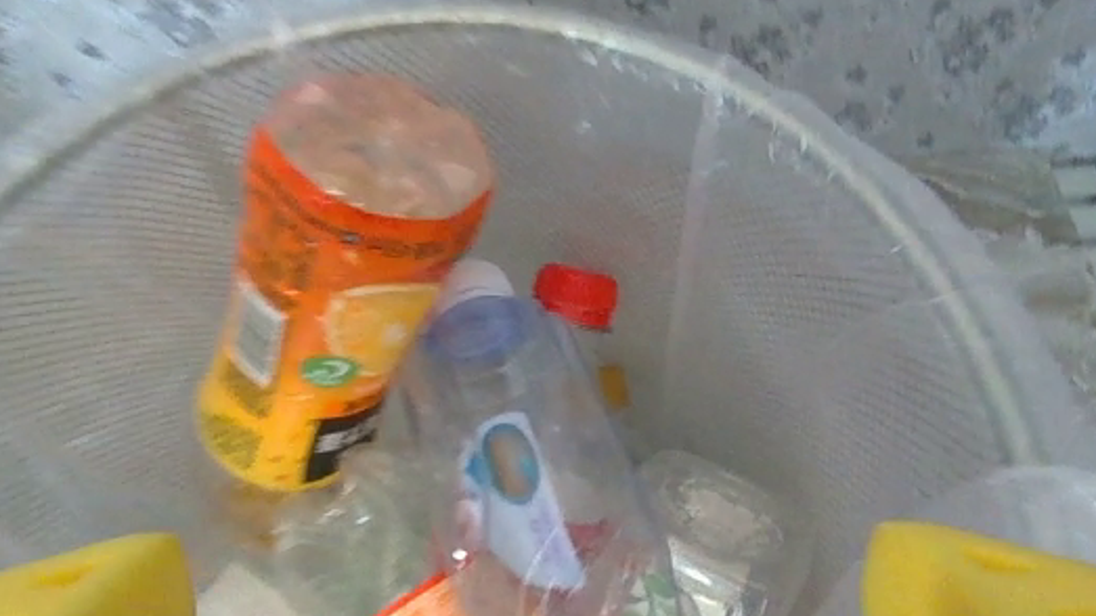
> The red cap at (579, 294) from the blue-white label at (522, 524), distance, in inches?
3 inches.
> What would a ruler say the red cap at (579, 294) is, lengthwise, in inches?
1 inch.
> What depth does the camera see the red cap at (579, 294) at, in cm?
28 centimetres.
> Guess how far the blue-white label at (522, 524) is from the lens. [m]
0.23 metres.
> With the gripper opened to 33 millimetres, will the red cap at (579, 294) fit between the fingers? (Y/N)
Y.
